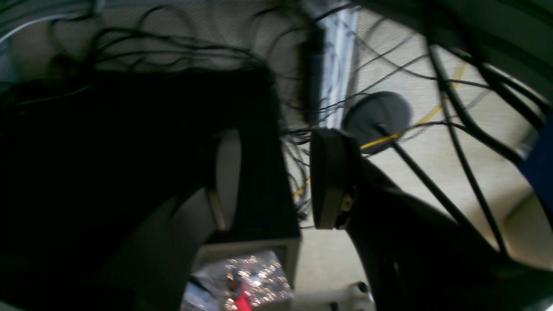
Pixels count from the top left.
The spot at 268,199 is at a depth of 282 mm.
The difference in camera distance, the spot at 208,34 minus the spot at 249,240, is 333 mm.
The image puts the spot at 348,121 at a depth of 801 mm.
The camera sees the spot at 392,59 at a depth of 696 mm.
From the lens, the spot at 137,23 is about 547 mm away.
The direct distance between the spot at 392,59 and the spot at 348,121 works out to 222 mm.
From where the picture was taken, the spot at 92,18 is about 530 mm away.
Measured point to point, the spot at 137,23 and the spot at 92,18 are 96 mm apart.
